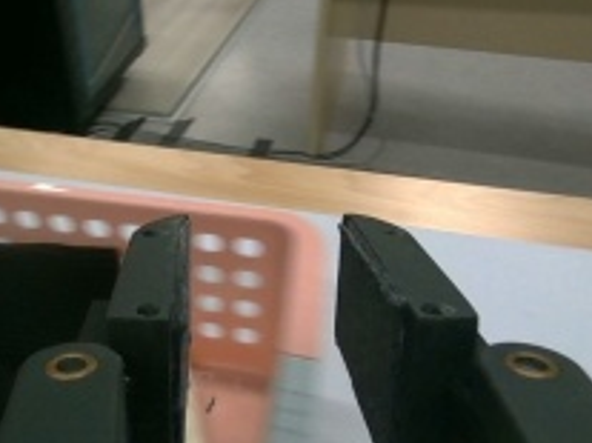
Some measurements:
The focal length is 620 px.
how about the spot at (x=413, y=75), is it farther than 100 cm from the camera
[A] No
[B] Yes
B
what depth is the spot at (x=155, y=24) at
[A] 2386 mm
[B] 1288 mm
A
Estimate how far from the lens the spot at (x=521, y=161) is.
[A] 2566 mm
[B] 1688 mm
B
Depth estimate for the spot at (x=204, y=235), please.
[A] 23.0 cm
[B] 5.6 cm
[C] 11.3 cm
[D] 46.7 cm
A
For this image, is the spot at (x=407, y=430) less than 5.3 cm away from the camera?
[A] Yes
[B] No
B
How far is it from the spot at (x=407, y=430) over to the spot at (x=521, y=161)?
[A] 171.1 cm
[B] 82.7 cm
A
